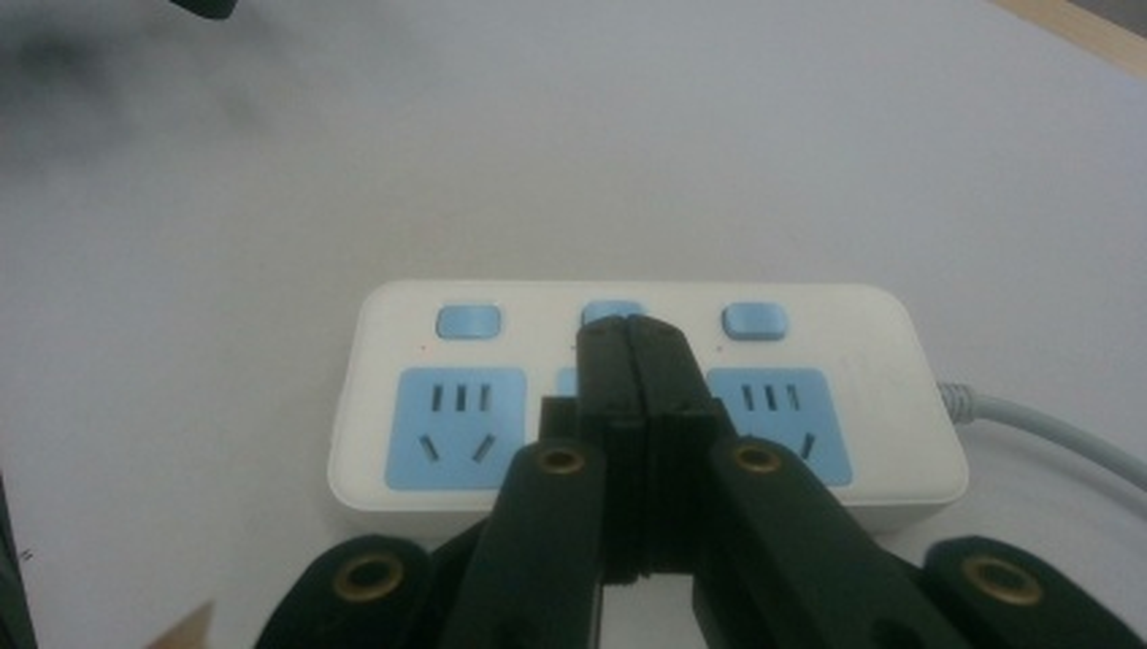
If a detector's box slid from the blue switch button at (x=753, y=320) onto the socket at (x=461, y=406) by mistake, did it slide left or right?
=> left
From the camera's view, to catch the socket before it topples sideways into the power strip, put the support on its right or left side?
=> right
